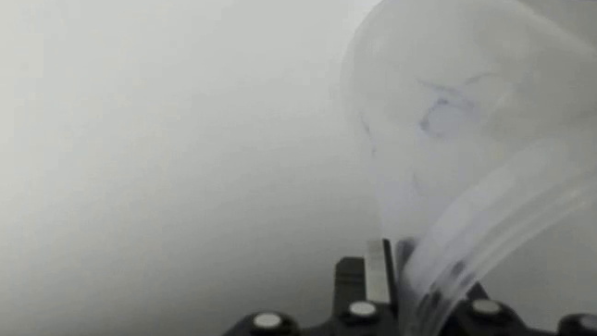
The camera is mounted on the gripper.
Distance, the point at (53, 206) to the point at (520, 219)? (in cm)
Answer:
Roughly 21.5 cm in a straight line.
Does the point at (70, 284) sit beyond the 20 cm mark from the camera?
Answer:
Yes.
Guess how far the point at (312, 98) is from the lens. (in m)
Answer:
Its depth is about 0.268 m.
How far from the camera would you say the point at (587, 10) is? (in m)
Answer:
0.267 m, roughly.
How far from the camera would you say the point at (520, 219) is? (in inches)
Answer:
That's 5.1 in.
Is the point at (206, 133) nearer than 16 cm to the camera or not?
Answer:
No.
